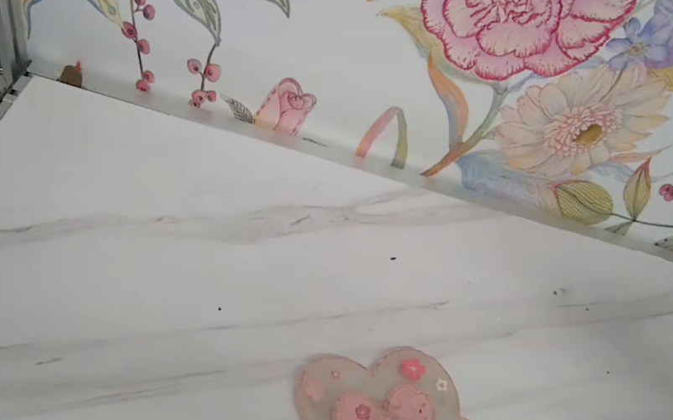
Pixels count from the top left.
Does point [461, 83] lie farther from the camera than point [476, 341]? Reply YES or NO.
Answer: YES
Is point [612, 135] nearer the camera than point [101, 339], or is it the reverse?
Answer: point [101, 339]
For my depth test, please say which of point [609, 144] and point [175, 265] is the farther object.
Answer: point [609, 144]
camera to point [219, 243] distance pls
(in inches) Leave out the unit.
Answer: 17.2
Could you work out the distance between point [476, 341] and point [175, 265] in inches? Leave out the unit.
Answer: 9.4
